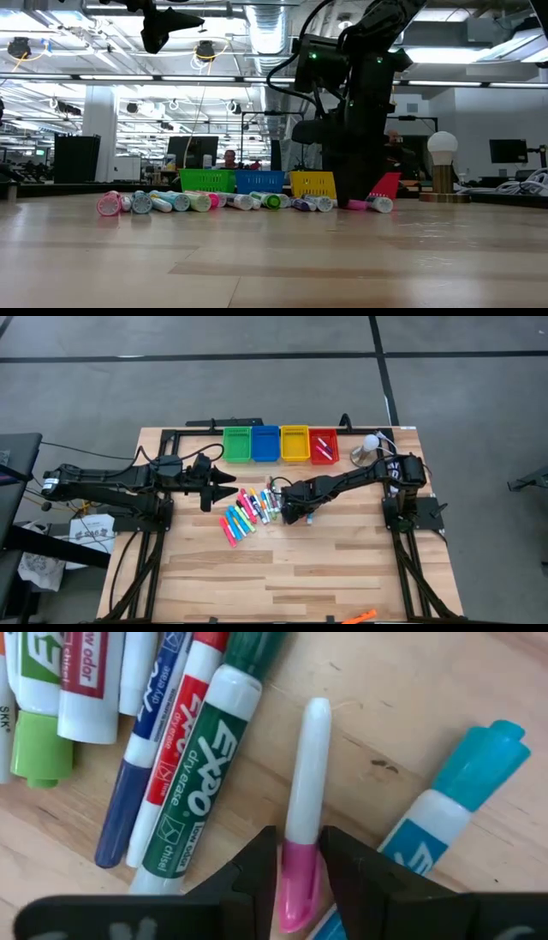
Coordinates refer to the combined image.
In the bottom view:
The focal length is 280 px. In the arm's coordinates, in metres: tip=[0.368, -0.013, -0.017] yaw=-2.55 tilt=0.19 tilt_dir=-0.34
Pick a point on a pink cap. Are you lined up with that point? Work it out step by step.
Pink cap: at (299, 880)
Spot straight below the gripper: (302, 833)
Gap right in the picture ~ 0.000 m
Gap up in the picture ~ -0.013 m
Picture right, in the arm's axes = (cos(yaw), sin(yaw)) = (cos(-2.55), sin(-2.55)) = (-0.830, -0.558)
Picture up, in the arm's axes = (-sin(yaw), cos(yaw)) = (0.558, -0.830)
Move = gap right * picture right + gap up * picture up = 0.000 * (-0.830, -0.558) + (-0.013) * (0.558, -0.830) = (-0.007, 0.011) m
Target = tip + move = (0.368, -0.013) + (-0.007, 0.011) = (0.361, -0.002) m
Length of the move = sqrt((-0.007)**2 + 0.011**2) = 0.013 m
Lined up (within 0.02 m)? 0.013 < 0.02, so yes
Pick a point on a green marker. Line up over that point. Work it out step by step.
Green marker: at (201, 786)
Spot straight below the gripper: (302, 833)
Gap right in the picture ~ -0.034 m
Gap up in the picture ~ 0.021 m
Picture right, in the arm's axes = (cos(yaw), sin(yaw)) = (cos(-2.55), sin(-2.55)) = (-0.830, -0.558)
Picture up, in the arm's axes = (-sin(yaw), cos(yaw)) = (0.558, -0.830)
Move = gap right * picture right + gap up * picture up = -0.034 * (-0.830, -0.558) + 0.021 * (0.558, -0.830) = (0.040, 0.002) m
Target = tip + move = (0.368, -0.013) + (0.040, 0.002) = (0.408, -0.011) m
Length of the move = sqrt(0.040**2 + 0.002**2) = 0.040 m
Already lined up (within 0.02 m)? 0.040 >= 0.02, so no
